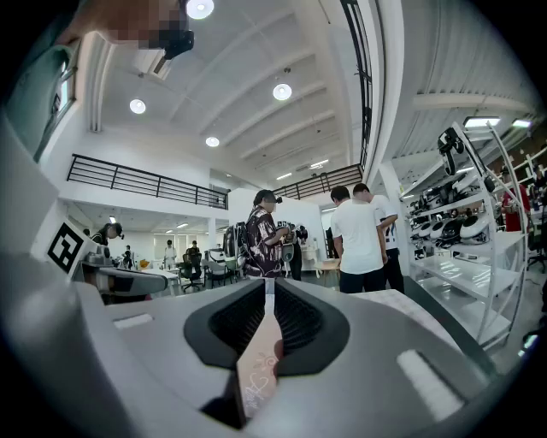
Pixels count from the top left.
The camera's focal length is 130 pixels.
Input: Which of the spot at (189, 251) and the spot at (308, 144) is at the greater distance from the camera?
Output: The spot at (308, 144)
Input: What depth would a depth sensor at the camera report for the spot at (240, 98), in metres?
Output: About 3.54 m
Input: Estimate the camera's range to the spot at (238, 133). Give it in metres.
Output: About 5.00 m
